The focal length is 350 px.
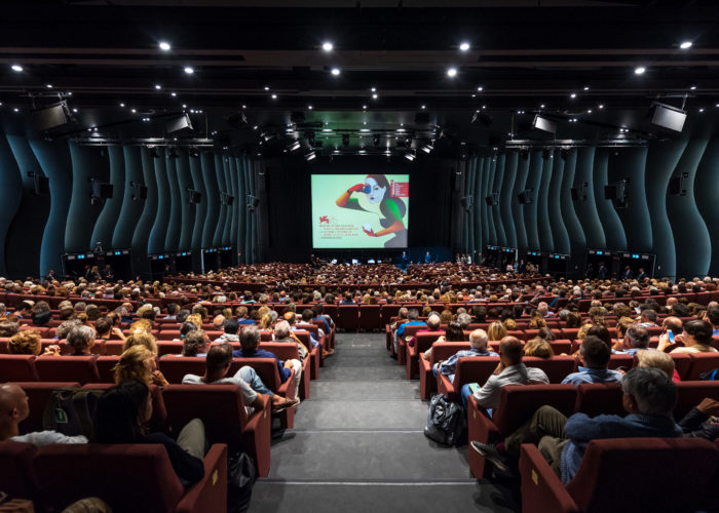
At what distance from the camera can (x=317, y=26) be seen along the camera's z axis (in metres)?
6.11

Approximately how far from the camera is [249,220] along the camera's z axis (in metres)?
28.9

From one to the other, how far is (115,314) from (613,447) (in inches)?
239

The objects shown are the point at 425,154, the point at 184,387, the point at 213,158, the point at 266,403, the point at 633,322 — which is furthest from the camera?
the point at 425,154

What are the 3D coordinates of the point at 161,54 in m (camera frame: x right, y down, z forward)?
(-3.86, -3.94, 6.90)

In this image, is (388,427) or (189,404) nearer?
(189,404)

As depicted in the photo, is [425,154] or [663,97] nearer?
[663,97]

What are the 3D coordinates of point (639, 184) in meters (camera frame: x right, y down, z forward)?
(12.06, -3.12, 15.24)

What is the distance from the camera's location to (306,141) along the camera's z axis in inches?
835

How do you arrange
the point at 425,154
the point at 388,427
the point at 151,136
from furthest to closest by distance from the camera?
the point at 425,154
the point at 151,136
the point at 388,427

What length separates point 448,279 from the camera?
14258mm

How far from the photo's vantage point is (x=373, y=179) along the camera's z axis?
91.0ft

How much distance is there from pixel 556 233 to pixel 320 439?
793 inches

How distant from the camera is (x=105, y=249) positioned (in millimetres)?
16625

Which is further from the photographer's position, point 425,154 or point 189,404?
point 425,154

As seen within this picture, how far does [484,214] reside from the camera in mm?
27266

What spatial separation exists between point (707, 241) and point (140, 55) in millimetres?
19039

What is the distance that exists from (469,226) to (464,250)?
7.29 feet

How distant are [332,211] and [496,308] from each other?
865 inches

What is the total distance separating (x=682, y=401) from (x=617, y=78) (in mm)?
8720

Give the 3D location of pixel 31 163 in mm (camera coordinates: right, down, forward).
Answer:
(-12399, -3512, 13359)

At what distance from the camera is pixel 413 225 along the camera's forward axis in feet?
102

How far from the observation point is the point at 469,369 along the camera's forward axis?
3.55 metres
